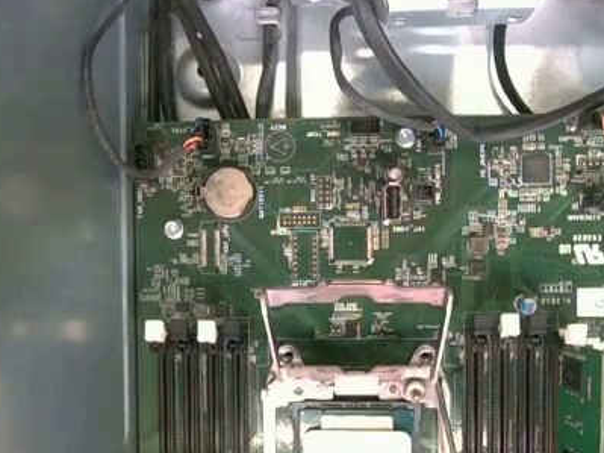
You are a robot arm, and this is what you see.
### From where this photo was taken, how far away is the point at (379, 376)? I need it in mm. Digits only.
231

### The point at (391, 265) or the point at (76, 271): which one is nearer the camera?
point at (76, 271)

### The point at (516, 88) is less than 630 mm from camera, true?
yep

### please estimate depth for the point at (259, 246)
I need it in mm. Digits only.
245

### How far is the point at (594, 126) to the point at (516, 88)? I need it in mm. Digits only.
39

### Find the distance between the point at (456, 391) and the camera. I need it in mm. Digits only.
235

